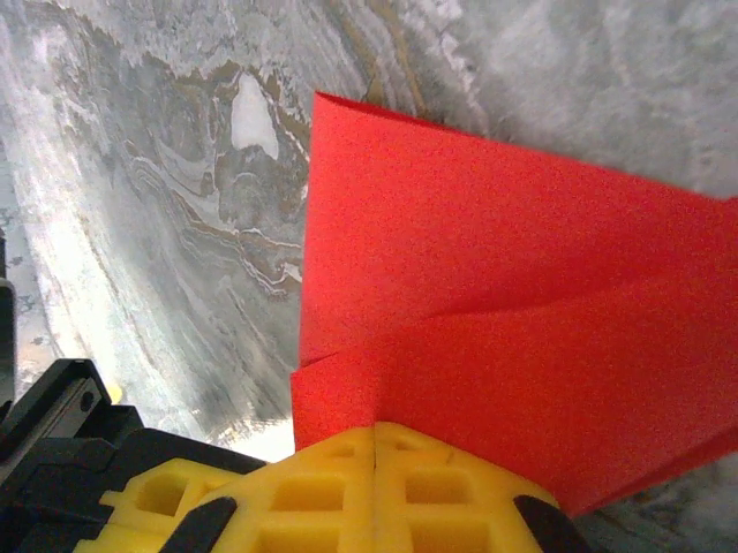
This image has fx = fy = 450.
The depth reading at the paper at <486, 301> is 0.064 m.
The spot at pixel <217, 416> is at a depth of 0.172 m.
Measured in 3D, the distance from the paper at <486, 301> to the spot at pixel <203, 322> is 0.122 m.
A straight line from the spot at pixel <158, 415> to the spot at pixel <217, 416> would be 0.093 m long.
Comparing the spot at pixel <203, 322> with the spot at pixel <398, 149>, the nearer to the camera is the spot at pixel <398, 149>.
